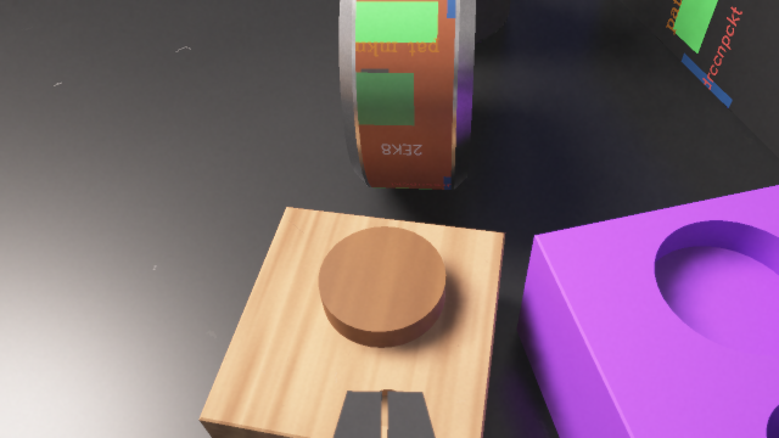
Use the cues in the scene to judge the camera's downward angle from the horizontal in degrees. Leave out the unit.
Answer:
49
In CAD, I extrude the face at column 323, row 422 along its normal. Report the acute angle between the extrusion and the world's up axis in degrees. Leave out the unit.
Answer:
0
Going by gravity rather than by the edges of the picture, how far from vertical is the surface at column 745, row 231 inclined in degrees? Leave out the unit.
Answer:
1
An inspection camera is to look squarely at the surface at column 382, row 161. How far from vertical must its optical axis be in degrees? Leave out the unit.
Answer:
81
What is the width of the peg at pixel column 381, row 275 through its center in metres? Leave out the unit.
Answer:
0.031
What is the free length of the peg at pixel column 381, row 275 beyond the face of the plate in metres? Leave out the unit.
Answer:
0.007
